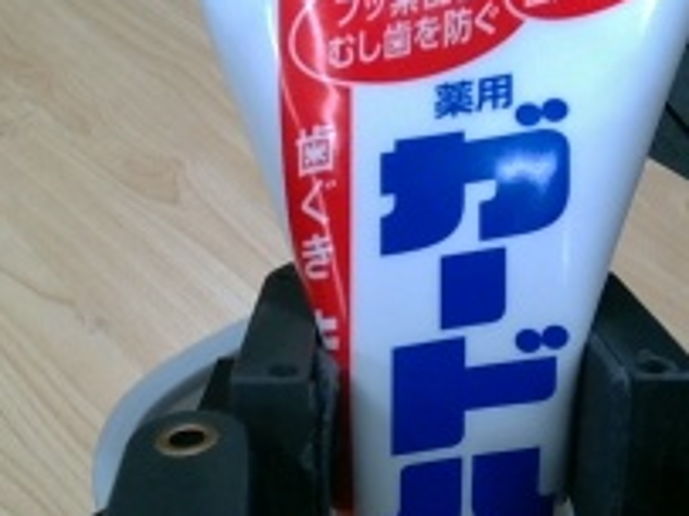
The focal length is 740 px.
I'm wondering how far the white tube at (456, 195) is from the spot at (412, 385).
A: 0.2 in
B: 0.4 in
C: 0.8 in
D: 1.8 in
C: 0.8 in
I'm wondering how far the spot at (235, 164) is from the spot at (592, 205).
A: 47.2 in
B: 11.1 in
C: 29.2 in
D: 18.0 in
B: 11.1 in
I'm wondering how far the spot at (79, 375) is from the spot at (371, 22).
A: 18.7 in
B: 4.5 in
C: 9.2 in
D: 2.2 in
C: 9.2 in
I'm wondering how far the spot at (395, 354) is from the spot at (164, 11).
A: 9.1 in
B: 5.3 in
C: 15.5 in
C: 15.5 in
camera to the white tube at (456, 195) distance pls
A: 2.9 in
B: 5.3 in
A: 2.9 in
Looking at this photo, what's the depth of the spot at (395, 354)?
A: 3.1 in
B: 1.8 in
A: 3.1 in
